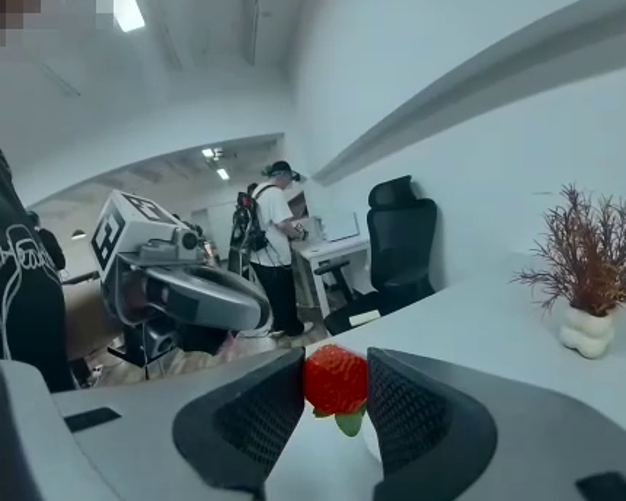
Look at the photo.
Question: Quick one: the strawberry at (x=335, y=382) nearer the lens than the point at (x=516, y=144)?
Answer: Yes.

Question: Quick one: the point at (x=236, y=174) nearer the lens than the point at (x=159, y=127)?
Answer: No.

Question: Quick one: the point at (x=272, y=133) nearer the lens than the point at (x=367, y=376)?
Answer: No.

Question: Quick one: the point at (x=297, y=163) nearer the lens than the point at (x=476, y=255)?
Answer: No.

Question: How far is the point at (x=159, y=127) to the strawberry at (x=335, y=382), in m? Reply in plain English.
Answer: Looks like 3.11 m.

